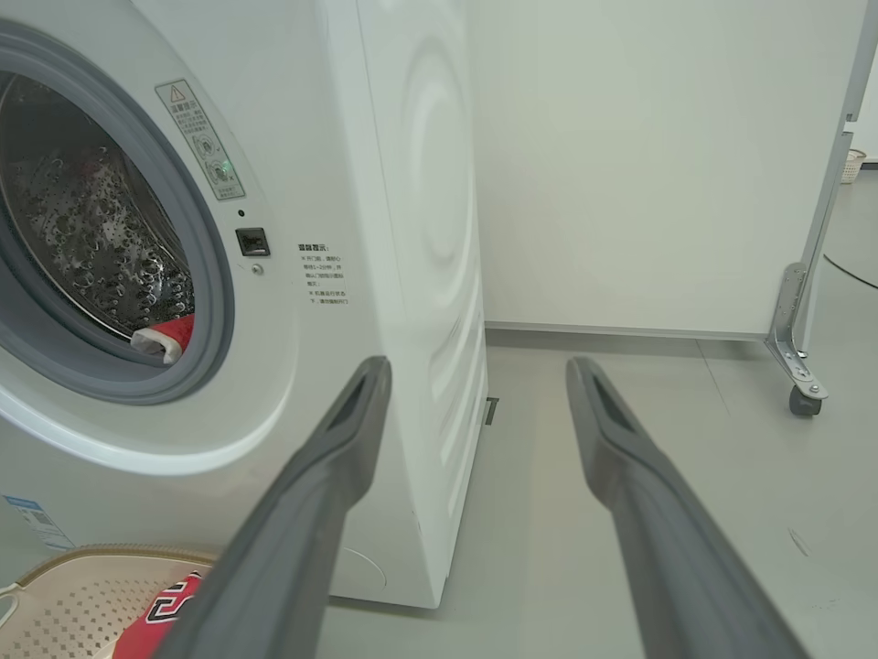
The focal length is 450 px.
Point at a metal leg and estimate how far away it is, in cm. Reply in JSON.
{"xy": [808, 394], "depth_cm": 75.5}
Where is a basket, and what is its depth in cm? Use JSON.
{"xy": [84, 593], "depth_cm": 50.0}
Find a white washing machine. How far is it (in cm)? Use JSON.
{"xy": [162, 158], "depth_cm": 31.1}
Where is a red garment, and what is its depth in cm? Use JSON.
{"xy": [157, 614], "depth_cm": 41.4}
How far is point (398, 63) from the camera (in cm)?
33.9
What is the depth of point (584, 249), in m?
0.872
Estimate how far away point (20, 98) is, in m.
0.381
